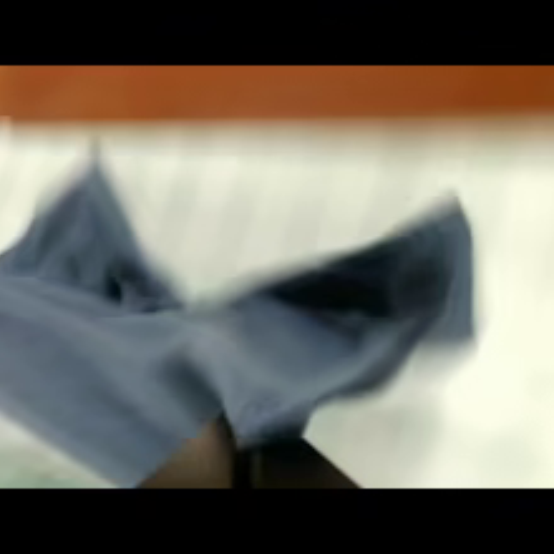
In terms of distance from the camera, by what margin does point [169, 220] exceed point [474, 232]? [m] Answer in a sentence.
Answer: The gap is 0.137 meters.
In terms of distance from the camera, by what margin does point [69, 144] exceed point [240, 210]? [m] Answer in a sentence.
Answer: The gap is 0.117 meters.
In terms of distance from the camera, by what margin does point [149, 225] exceed point [363, 220]? [m] Answer in a sentence.
Answer: The gap is 0.106 meters.
How far back from the lens is point [424, 389]? [m] Answer in a sentence.
Answer: The camera is 0.495 meters from point [424, 389].
